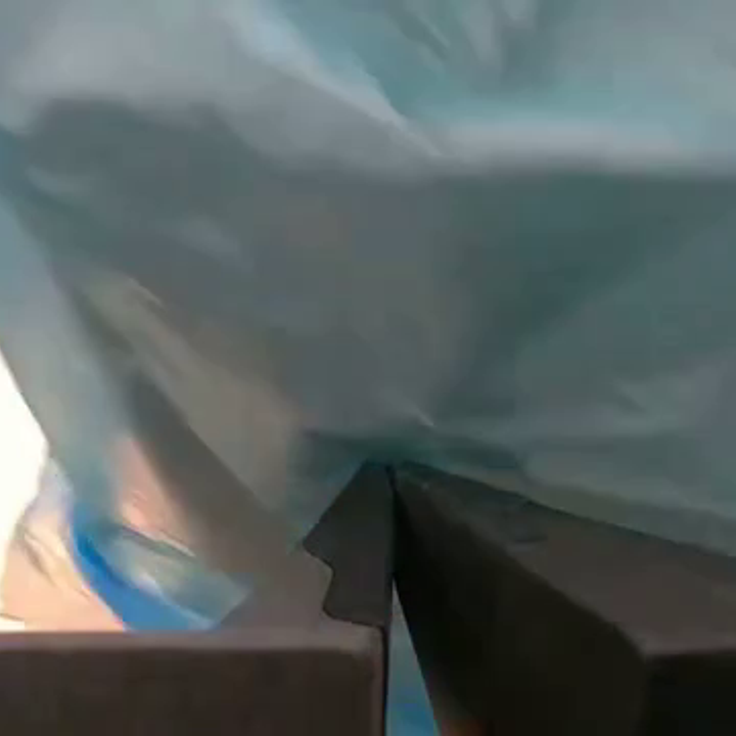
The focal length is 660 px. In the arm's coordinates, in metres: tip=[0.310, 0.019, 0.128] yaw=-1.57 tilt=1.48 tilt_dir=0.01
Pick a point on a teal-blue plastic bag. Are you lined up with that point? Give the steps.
Teal-blue plastic bag: at (538, 244)
Going straight down, the gripper lands: below the picture
Offset right in the picture ≈ 0.019 m
Offset up in the picture ≈ -0.017 m (measured parallel to the ground, though from here the point appears above the landing spot)
Picture right, in the arm's axes = (cos(yaw), sin(yaw)) = (cos(-1.57), sin(-1.57)) = (0.001, -1.000)
Picture up, in the arm's axes = (-sin(yaw), cos(yaw)) = (1.000, 0.001)
Move = offset right · picture right + offset up · picture up = 0.019 · (0.001, -1.000) + (-0.017) · (1.000, 0.001) = (-0.017, -0.019) m
Target = tip + move = (0.310, 0.019) + (-0.017, -0.019) = (0.293, 0.000) m
Length of the move = √((-0.017)² + (-0.019)²) = 0.025 m
Lined up (within 0.02 m)? 0.025 ≥ 0.02, so no
